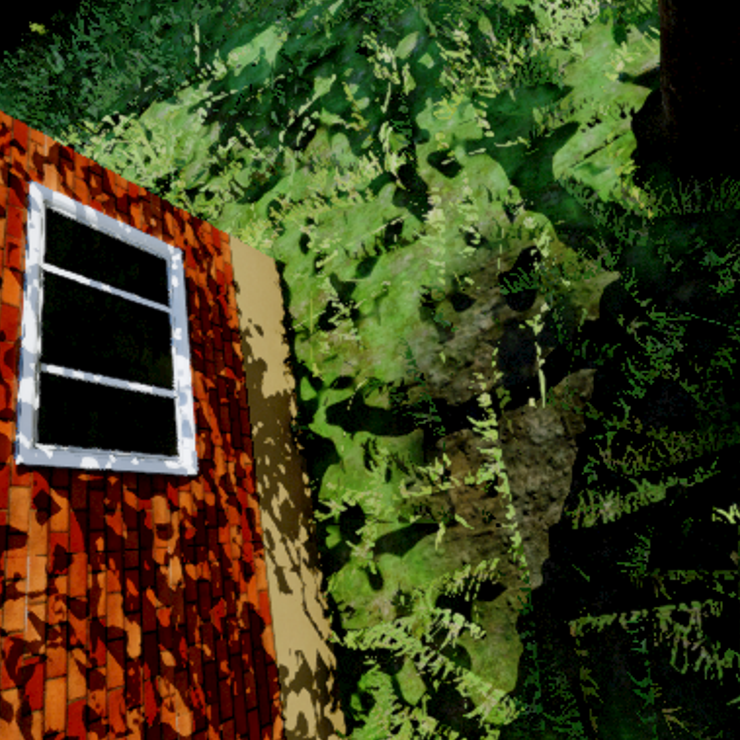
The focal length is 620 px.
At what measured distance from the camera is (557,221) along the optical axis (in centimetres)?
547

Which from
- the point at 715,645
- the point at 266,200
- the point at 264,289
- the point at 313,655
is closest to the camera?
the point at 715,645

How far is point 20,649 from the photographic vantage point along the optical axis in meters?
3.62

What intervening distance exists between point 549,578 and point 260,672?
7.43ft

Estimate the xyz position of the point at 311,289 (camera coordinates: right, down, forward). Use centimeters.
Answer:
(-61, -91, 675)

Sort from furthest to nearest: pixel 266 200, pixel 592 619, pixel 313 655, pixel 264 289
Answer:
1. pixel 266 200
2. pixel 264 289
3. pixel 313 655
4. pixel 592 619

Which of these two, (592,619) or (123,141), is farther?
(123,141)

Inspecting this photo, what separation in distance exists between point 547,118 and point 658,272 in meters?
1.81

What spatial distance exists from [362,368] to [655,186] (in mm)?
3187

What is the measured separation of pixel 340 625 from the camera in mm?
5849

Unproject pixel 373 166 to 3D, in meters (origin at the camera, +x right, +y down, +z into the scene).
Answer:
(0.05, -2.26, 6.65)

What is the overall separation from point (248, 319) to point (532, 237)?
2861 mm

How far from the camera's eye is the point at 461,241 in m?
5.94

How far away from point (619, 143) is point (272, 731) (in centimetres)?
548

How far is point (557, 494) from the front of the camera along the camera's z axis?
5082mm

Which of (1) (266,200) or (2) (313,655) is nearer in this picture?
(2) (313,655)

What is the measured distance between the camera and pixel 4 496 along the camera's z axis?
3.75 meters

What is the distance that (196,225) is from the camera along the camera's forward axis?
6.00 m

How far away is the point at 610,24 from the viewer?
5.55 meters

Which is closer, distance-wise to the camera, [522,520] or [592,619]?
[592,619]

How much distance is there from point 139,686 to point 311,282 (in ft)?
12.9

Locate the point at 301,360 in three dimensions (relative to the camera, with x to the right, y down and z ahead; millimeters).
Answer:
(-688, -149, 6610)

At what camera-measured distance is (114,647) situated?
407cm
